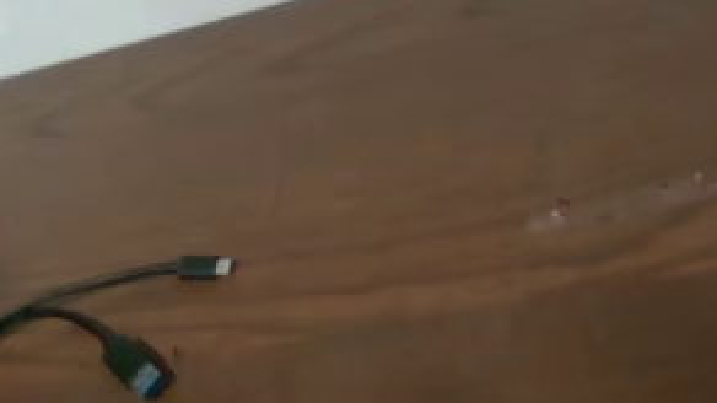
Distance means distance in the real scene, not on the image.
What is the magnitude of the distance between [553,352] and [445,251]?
7.3 cm

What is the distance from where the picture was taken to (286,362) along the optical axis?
1.099ft

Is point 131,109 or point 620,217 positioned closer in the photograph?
point 620,217

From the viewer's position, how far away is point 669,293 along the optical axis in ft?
0.999

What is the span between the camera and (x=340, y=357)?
1.079ft

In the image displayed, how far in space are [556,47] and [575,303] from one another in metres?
0.190

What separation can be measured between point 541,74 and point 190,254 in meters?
0.211

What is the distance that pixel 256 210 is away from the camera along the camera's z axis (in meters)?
0.419

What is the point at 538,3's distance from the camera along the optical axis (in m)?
0.498

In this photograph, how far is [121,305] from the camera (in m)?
0.394

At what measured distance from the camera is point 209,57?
0.581m

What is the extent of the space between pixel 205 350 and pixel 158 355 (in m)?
0.022

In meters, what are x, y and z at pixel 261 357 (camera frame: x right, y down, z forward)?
(-0.041, 0.064, 0.341)

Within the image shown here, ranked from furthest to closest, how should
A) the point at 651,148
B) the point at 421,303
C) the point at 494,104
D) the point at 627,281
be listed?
the point at 494,104 > the point at 651,148 > the point at 421,303 > the point at 627,281

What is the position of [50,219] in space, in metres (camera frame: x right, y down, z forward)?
(-0.185, 0.011, 0.474)

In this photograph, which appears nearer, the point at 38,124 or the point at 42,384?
the point at 42,384

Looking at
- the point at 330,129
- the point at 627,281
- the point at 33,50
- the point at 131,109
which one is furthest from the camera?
the point at 33,50

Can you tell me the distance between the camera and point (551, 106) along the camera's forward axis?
413 millimetres

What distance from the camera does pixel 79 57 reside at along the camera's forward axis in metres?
0.658

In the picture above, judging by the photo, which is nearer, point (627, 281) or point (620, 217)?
point (627, 281)

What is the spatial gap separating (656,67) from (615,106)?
1.42 inches

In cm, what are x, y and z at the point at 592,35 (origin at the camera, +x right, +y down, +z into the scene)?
(13.4, -9.5, 45.2)

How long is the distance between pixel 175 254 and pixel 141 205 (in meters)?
0.059
